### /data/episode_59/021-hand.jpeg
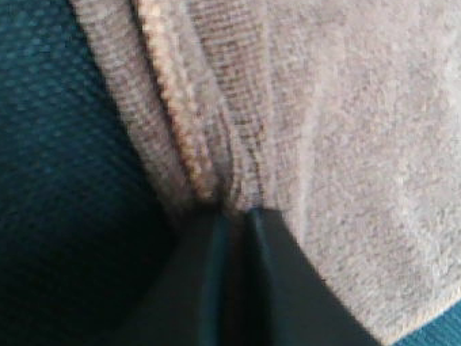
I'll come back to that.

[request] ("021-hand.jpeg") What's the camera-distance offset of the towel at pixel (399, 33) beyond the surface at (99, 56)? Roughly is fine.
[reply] Measured from the camera, the towel at pixel (399, 33) sits behind the surface at (99, 56) by 5 cm.
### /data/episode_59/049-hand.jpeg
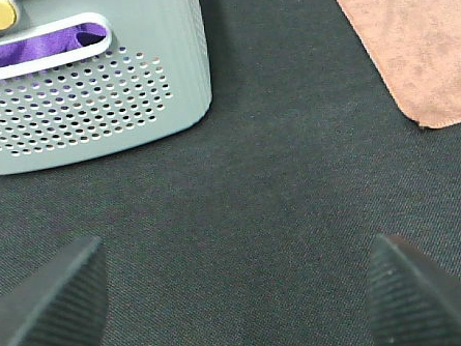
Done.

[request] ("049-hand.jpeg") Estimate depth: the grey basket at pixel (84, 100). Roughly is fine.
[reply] The range from the camera to the grey basket at pixel (84, 100) is 40 cm.
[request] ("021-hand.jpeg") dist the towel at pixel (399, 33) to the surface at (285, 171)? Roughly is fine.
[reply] The segment joining the towel at pixel (399, 33) and the surface at (285, 171) has a length of 5 cm.
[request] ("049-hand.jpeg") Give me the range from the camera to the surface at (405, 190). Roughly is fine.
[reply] The camera sees the surface at (405, 190) at a depth of 40 cm.
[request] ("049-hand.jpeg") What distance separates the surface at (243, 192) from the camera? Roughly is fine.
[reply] Seen from the camera, the surface at (243, 192) lies at a depth of 42 cm.
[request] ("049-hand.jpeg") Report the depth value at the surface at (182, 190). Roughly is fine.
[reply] The range from the camera to the surface at (182, 190) is 43 cm.
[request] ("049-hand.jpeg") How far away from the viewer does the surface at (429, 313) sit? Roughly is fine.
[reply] The surface at (429, 313) appears at a camera distance of 9 cm.
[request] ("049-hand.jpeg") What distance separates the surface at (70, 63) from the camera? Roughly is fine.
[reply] The surface at (70, 63) is at a depth of 37 cm.
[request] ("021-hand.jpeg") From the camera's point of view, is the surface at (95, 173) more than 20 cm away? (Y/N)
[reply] N
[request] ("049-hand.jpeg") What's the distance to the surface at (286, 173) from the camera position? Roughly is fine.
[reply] The surface at (286, 173) is at a depth of 43 cm.
